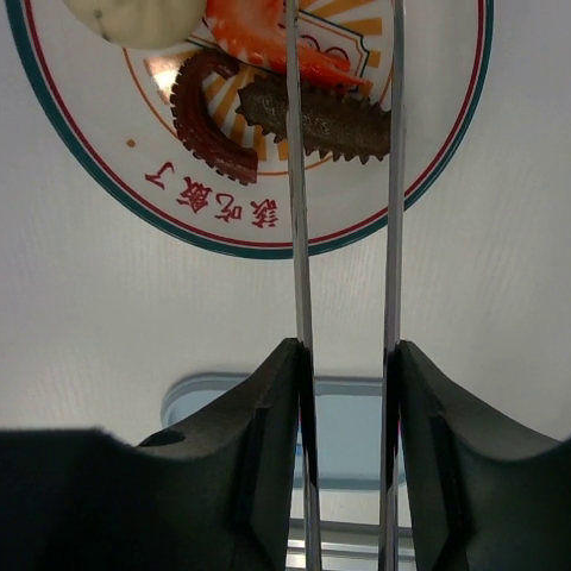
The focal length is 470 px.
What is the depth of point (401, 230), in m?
0.241
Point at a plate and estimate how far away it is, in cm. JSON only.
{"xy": [102, 92], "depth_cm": 21.3}
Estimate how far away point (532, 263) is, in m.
0.273
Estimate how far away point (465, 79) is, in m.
0.206
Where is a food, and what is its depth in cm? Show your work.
Location: (142, 24)
Edge pixels: (85, 24), (198, 24)
Size in the image = 198 − 85 = 113 px
Actual size ≈ 4.3 cm
Depth = focal length × actual size / size in the image = 470 × 4.3 / 113 = 17.9 cm
